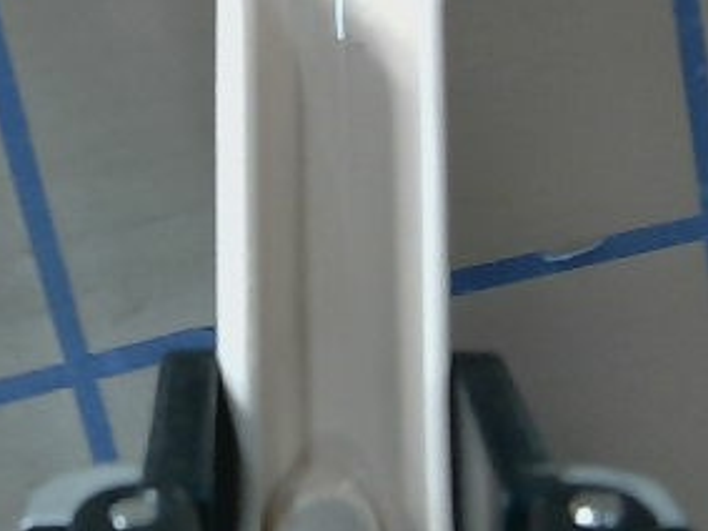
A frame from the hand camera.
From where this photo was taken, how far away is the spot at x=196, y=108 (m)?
0.421
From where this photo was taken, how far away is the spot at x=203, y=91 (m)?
0.419
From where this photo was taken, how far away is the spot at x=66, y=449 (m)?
0.456
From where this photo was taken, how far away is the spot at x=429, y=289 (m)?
0.154
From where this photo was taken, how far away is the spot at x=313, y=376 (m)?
0.159
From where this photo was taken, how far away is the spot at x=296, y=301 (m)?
0.159
